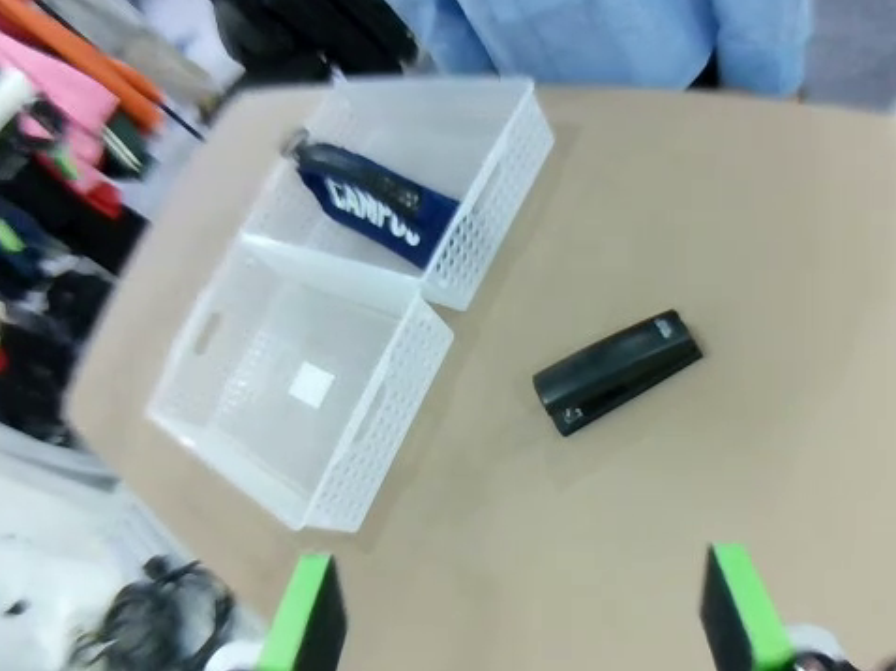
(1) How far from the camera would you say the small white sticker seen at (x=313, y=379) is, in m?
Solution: Estimated at 0.648 m.
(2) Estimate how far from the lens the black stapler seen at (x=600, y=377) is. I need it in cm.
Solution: 45.8 cm, roughly.
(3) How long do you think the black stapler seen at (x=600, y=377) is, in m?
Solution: 0.111 m, roughly.
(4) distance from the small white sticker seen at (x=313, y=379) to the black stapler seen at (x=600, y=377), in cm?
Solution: The distance is about 31.7 cm.
